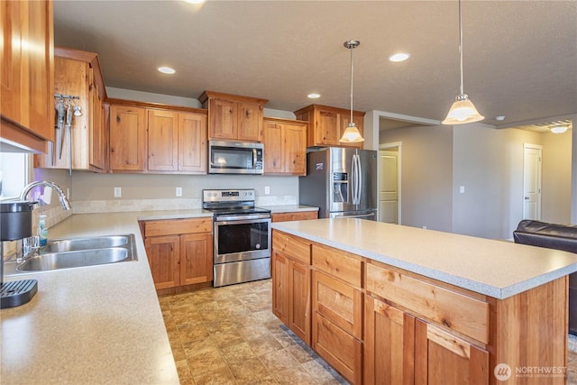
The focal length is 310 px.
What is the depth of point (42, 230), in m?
1.734
